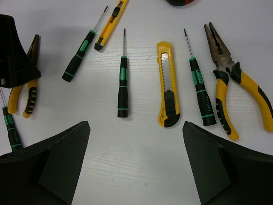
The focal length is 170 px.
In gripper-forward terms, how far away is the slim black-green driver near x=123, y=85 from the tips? 10.7 cm
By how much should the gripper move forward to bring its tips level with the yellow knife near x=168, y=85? 9.9 cm
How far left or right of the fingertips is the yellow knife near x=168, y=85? 4.9 cm to the right
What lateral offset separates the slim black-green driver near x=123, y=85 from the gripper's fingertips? 1.9 cm to the left
